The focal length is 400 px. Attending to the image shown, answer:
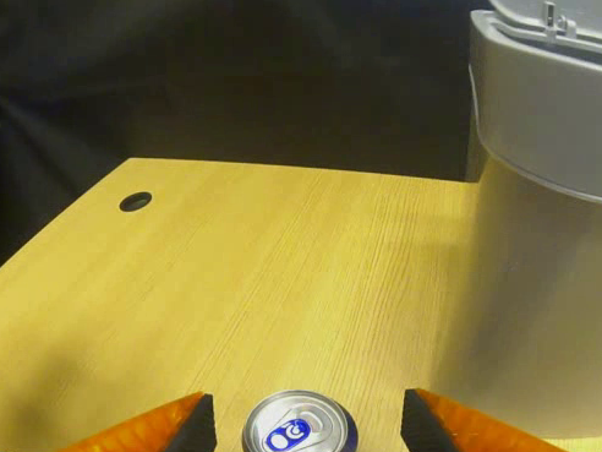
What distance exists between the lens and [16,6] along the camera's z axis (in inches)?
17.26

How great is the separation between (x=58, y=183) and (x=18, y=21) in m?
0.41

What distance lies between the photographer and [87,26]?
0.49 m

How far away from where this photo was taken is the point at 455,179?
0.53 metres

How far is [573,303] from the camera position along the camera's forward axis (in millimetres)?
147

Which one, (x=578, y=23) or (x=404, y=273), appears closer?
(x=578, y=23)

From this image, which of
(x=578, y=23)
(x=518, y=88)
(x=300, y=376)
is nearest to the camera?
(x=518, y=88)

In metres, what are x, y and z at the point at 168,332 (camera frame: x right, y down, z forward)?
(-0.137, 0.124, 0.374)

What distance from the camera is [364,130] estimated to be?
0.52m

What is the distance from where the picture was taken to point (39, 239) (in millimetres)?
539

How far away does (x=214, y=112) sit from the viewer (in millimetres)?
568

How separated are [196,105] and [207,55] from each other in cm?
9.9

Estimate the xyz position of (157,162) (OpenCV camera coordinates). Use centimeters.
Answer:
(-26.3, -13.3, 67.4)

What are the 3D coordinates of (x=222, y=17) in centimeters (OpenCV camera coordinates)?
(-10.5, -31.4, 44.6)

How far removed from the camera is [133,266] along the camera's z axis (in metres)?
0.46

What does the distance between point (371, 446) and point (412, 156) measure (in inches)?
16.53

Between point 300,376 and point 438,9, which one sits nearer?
point 300,376

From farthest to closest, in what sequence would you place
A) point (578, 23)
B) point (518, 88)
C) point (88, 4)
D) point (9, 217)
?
point (9, 217)
point (88, 4)
point (578, 23)
point (518, 88)

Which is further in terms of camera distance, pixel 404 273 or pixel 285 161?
pixel 285 161

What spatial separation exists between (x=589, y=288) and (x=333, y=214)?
0.37m

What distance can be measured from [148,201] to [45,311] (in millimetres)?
249

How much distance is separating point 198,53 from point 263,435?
529 millimetres

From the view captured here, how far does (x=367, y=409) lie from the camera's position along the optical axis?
0.942 ft
